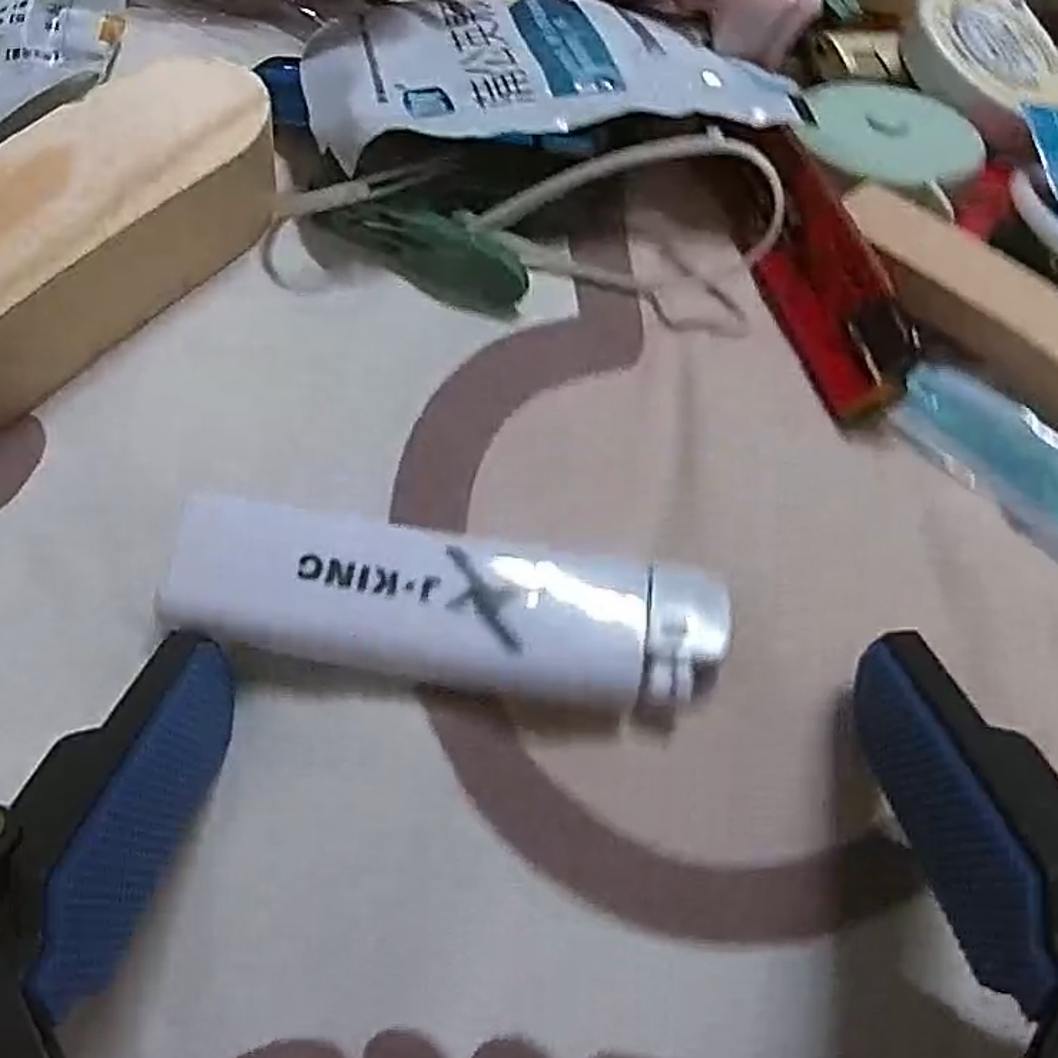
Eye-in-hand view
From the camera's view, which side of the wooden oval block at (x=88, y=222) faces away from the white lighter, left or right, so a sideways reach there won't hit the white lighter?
left
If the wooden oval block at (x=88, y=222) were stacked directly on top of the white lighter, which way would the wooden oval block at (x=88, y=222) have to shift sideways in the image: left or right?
right
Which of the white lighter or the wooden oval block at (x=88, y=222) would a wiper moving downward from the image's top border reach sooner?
the wooden oval block
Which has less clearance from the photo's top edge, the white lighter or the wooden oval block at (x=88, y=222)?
the wooden oval block
